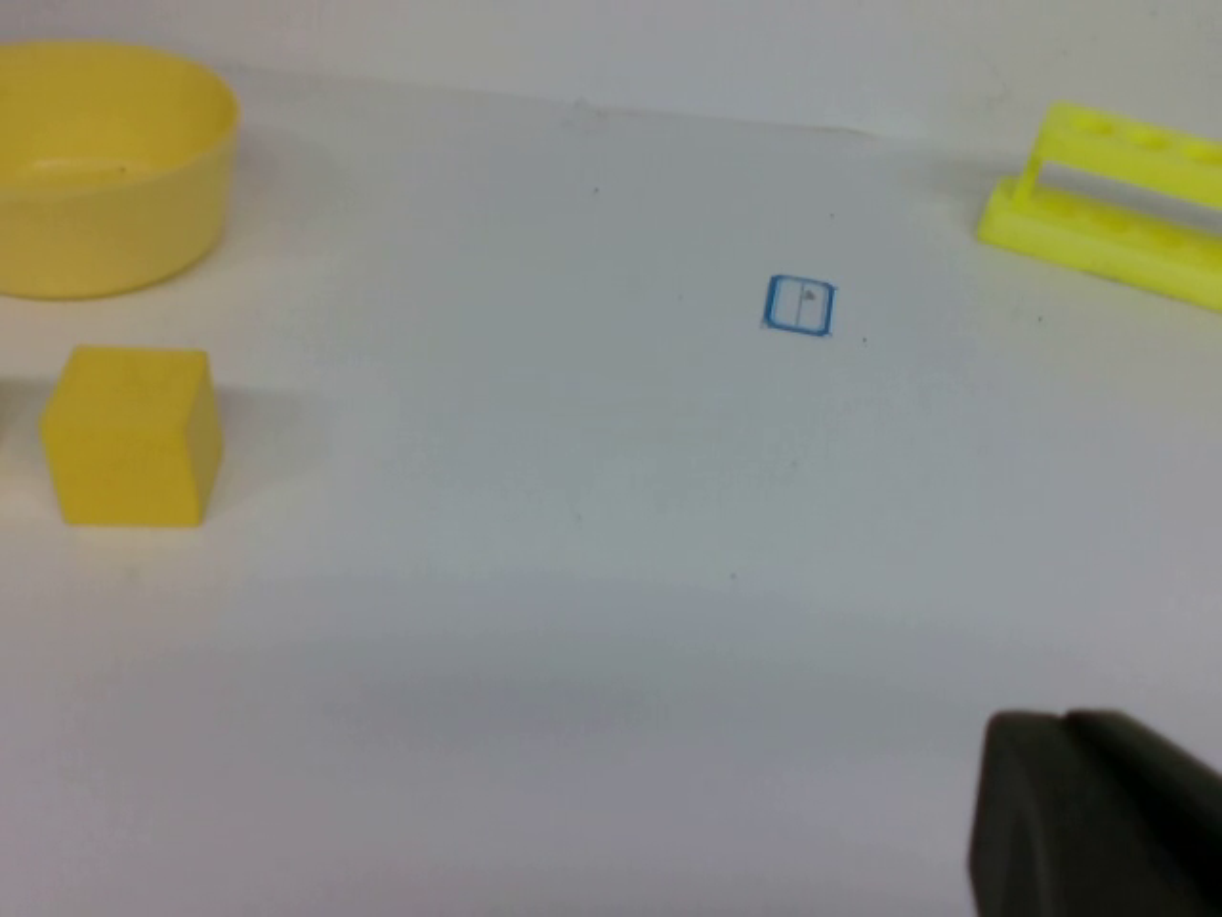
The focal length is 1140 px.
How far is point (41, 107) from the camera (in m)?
0.45
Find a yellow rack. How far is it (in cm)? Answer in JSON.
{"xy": [1117, 199], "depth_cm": 51.9}
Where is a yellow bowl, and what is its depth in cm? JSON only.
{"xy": [94, 191], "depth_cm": 37.1}
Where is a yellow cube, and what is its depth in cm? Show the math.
Pixel: (130, 438)
Edge pixels: (42, 436), (222, 436)
Size in pixels = 222 − 42 = 180 px
True size ≈ 5.1 cm
Distance from the camera = focal length × true size / size in pixels = 1140 × 5.1 / 180 = 32.3 cm
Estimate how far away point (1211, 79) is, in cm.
54.6
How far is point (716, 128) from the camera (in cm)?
56.3
